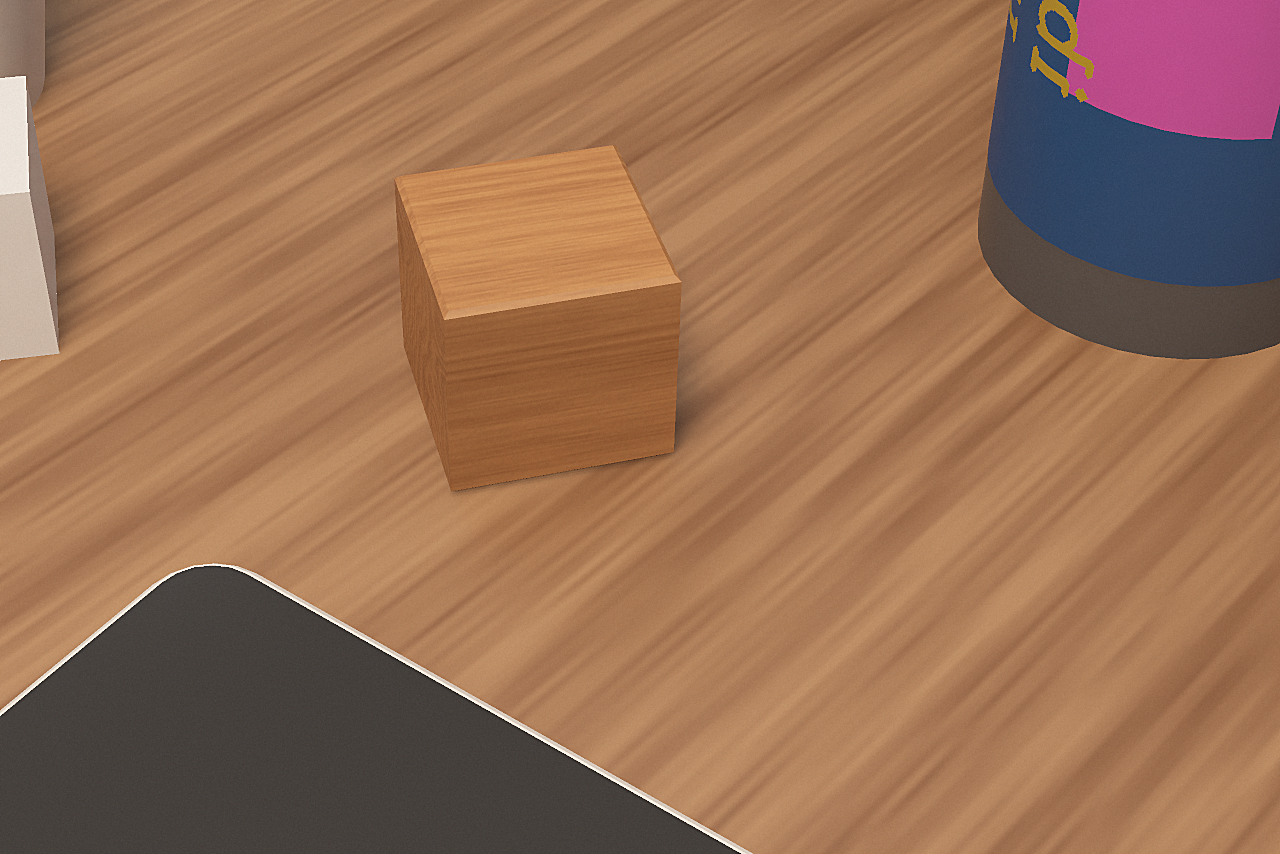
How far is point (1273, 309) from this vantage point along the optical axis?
1.222ft

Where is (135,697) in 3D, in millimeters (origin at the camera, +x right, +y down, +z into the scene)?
(-66, 35, 306)

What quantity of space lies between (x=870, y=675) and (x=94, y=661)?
105mm

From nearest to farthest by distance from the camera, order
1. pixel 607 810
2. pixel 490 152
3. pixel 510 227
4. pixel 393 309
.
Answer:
pixel 607 810 → pixel 510 227 → pixel 393 309 → pixel 490 152

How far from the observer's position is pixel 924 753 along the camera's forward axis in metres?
0.313

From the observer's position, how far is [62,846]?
288 mm

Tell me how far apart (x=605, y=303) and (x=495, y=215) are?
0.078 feet

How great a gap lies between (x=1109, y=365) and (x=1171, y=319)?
0.012 metres

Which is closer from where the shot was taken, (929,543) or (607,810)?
(607,810)

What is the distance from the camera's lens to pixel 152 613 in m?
0.318

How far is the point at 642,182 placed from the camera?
0.408 m

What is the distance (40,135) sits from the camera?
414 mm

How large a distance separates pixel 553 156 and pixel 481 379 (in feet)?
0.132

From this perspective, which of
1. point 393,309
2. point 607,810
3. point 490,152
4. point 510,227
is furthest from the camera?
point 490,152

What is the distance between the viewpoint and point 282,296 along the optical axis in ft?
1.254

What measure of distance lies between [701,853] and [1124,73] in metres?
0.136

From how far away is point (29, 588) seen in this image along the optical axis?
1.089 feet

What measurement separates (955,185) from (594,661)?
0.129 m

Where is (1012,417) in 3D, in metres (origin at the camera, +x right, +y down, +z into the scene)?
(0.058, -0.001, 0.364)

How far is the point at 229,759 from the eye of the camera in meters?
0.299

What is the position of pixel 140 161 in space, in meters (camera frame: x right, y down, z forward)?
(-0.088, -0.047, 0.409)

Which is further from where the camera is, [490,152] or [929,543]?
[490,152]

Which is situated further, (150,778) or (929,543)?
(929,543)
